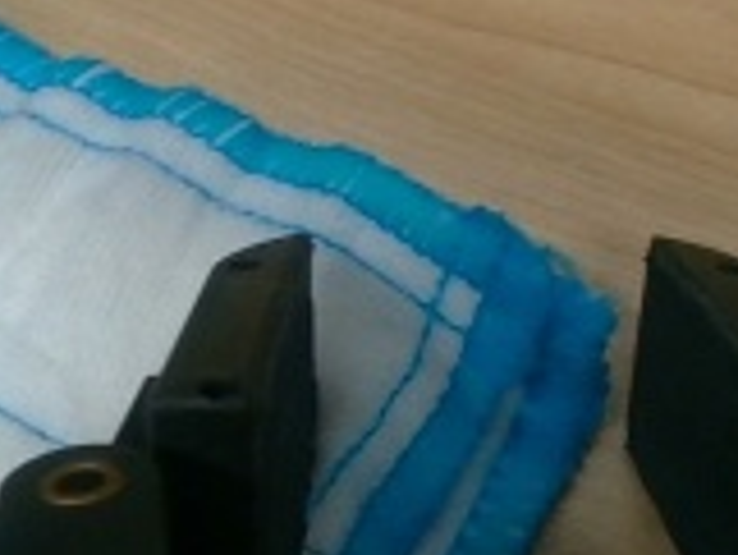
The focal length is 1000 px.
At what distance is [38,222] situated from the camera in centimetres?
11.1

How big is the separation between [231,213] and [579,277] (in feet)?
0.136

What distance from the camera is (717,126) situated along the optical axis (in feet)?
0.412

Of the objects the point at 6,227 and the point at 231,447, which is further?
the point at 6,227

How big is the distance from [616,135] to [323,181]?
3.9 cm

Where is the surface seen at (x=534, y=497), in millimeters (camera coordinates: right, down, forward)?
(18, 23, 106)

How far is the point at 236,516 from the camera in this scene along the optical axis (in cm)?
7.1

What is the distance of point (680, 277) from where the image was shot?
86mm

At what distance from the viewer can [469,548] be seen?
0.339 ft

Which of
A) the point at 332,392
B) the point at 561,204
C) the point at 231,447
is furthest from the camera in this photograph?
the point at 561,204

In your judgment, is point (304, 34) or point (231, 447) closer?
point (231, 447)

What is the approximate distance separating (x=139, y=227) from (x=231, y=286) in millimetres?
22

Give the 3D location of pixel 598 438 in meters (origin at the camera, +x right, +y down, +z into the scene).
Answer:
(0.025, 0.018, 0.110)

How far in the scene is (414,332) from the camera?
0.104m

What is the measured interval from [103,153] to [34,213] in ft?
0.050

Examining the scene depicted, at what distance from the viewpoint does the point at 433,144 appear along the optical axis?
0.418 feet

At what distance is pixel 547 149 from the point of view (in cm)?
12.6

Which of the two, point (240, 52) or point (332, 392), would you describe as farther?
point (240, 52)

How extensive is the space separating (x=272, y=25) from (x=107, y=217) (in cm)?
4.5

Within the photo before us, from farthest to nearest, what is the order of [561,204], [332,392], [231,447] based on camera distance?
[561,204], [332,392], [231,447]

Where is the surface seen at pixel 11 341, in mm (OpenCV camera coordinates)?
(-35, 6, 99)

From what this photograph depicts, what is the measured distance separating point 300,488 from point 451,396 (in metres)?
0.027

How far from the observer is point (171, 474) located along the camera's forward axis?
70 mm
